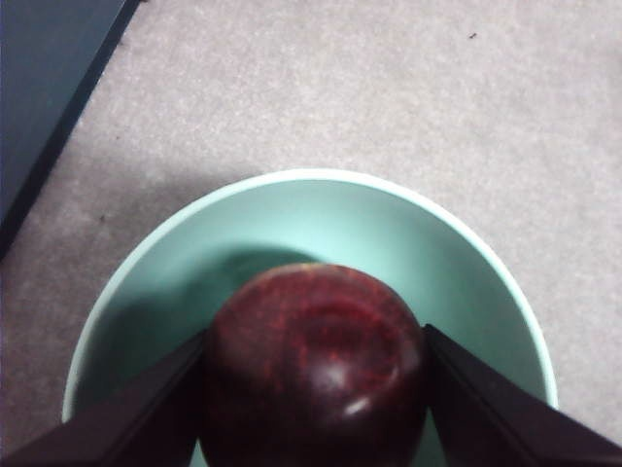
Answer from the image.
(1) what's the real distance the pale green bowl at pixel <457, 253> to the spot at pixel <70, 296>
Solution: about 5.5 in
(2) what's the real distance the dark maroon plum at pixel <316, 365> to the spot at pixel <294, 127>
Solution: about 4.9 in
(3) what's the real distance the spot at pixel <454, 297> to the spot at pixel <345, 413>
Solution: about 2.5 in
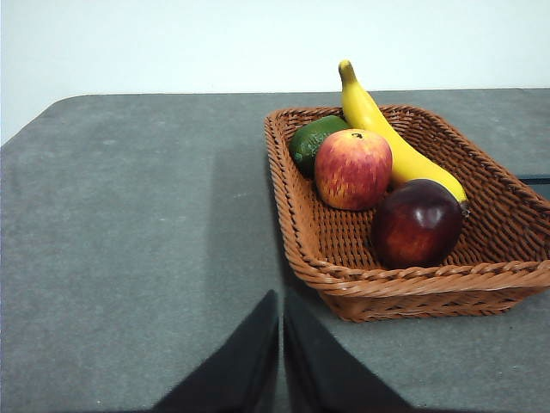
(4) what's the real distance the wicker basket at pixel <412, 279> to the banana at pixel <405, 153>
Solution: about 7.3 in
(5) what's the real distance the plum at pixel <417, 222> to the spot at pixel <196, 342>
Solution: about 6.6 in
(6) what's the real distance the spot at pixel <97, 105> to the spot at pixel <219, 208>
Solution: about 15.1 in
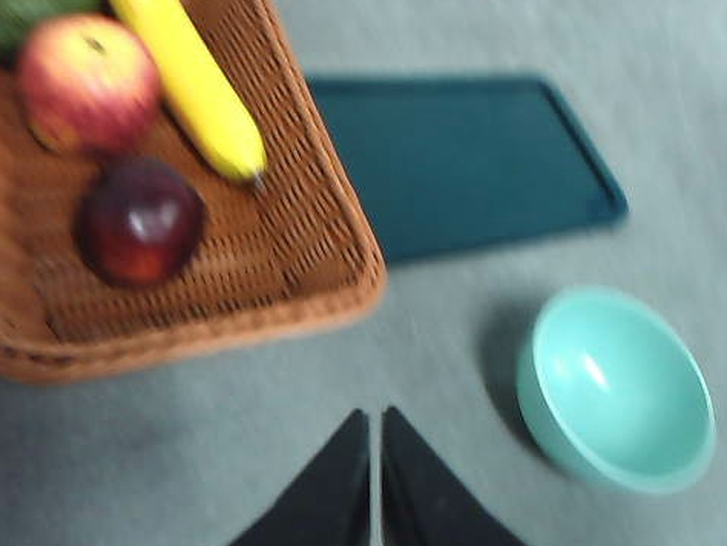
(7) what's the real distance the dark maroon plum at pixel <140, 220> to the spot at pixel <454, 350>
Solution: about 8.3 in
(8) what's the real distance the red-orange peach-like fruit at pixel <91, 78> to the yellow banana at pixel <167, 36>
Solution: about 2.9 in
(9) what's the real distance the brown wicker basket at pixel <318, 198> to the spot at pixel <121, 362>
Solution: about 5.8 in
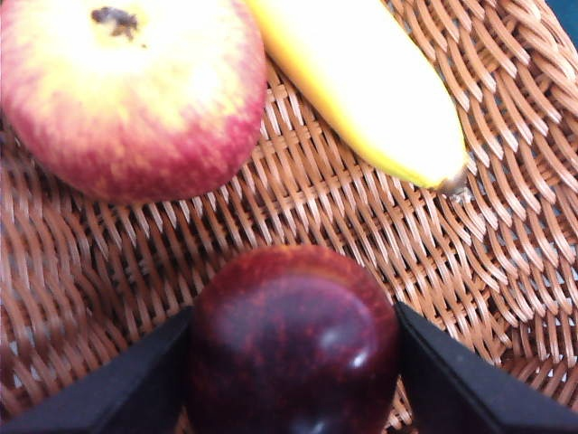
(10) what's the real distance the plum at pixel <294, 339> to the spot at pixel <152, 89>
Solution: about 2.5 in
(11) what's the real distance the spot at pixel <161, 192> to the spot at pixel <423, 155>
Solution: about 3.1 in
(12) what's the real distance the spot at pixel <481, 174> to the spot at pixel <515, 263>
Solution: about 1.4 in
